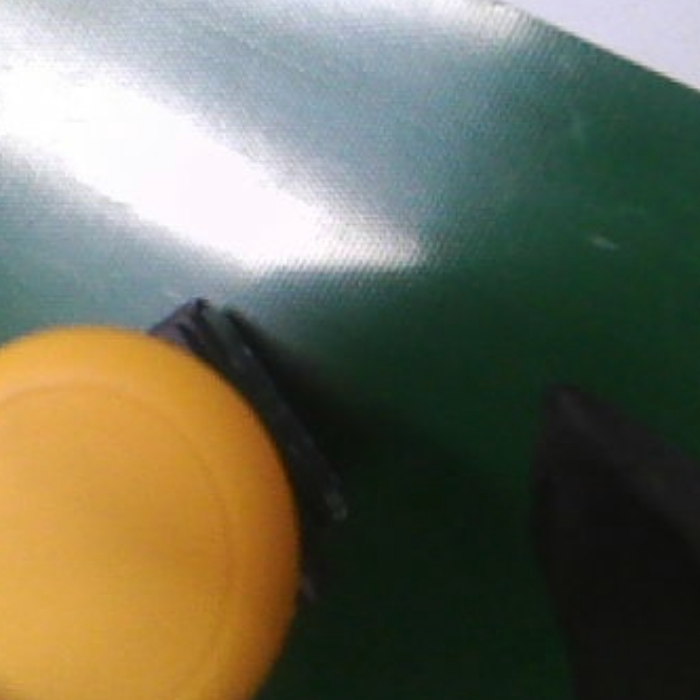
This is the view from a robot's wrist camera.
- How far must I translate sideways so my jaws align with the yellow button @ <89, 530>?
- Maybe 0.012 m to the left.
